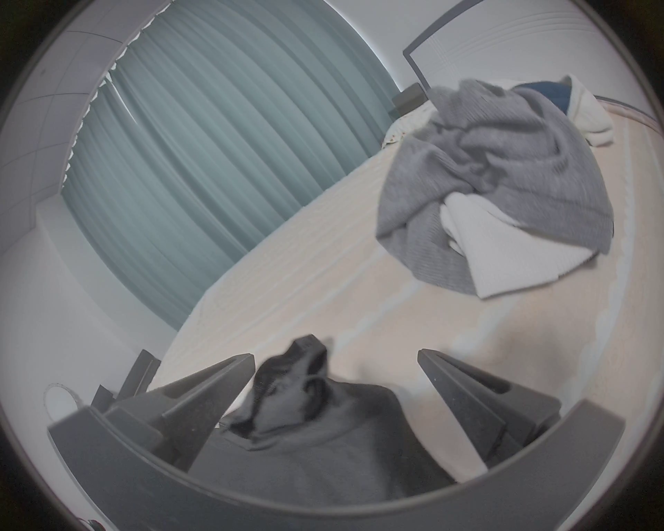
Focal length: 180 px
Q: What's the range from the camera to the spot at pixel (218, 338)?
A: 37.9 centimeters.
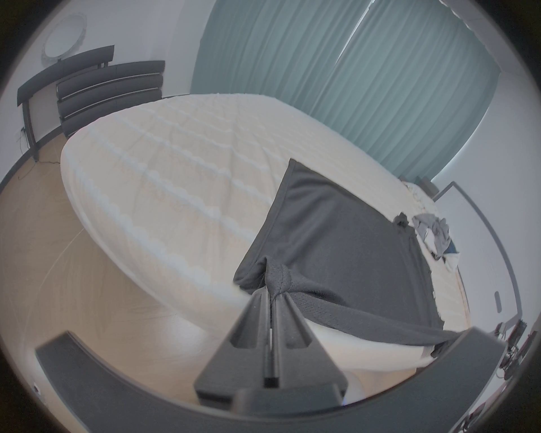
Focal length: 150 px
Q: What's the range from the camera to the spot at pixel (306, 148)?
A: 46.4 centimeters.
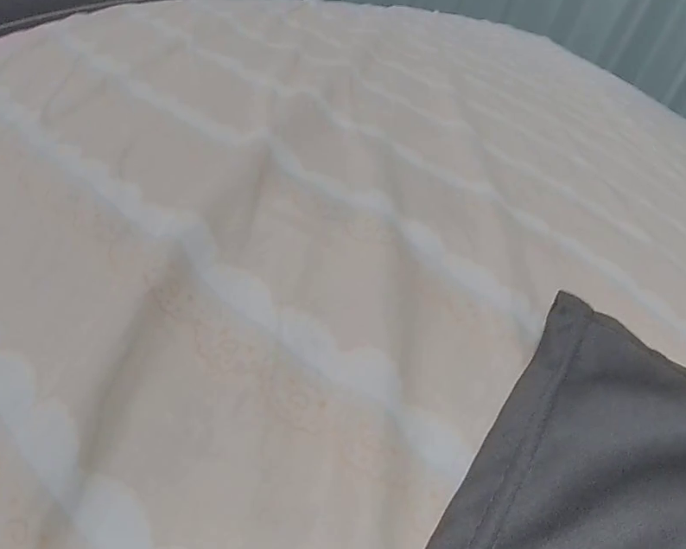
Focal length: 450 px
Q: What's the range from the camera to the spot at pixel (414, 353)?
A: 14.7 centimeters.
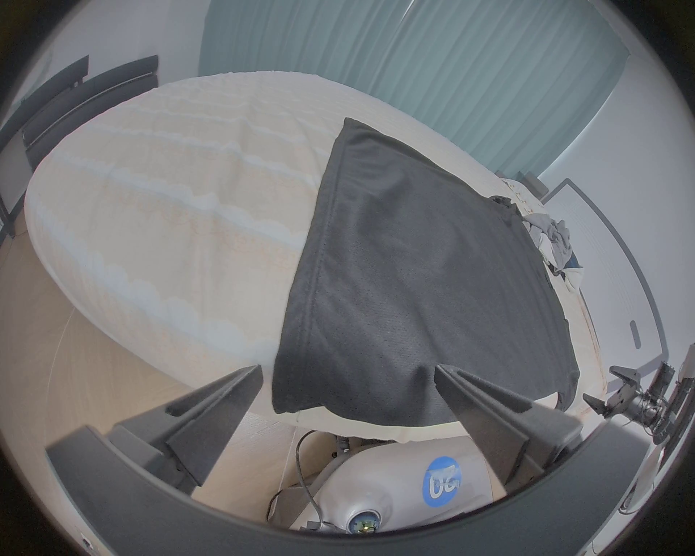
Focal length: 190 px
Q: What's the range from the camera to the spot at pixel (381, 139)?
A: 28.8 centimeters.
